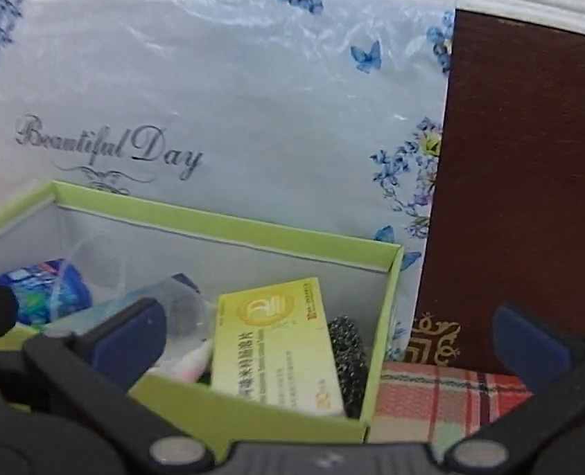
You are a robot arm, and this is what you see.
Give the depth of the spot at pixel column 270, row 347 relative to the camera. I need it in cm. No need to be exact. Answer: about 28 centimeters
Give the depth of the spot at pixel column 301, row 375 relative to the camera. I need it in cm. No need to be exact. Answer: about 26 centimeters
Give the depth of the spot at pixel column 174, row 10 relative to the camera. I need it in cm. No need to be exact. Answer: about 31 centimeters
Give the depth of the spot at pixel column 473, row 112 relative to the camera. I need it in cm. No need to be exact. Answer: about 29 centimeters
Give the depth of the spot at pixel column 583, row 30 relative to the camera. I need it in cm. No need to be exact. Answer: about 27 centimeters
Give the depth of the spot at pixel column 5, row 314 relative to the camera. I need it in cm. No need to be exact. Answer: about 16 centimeters
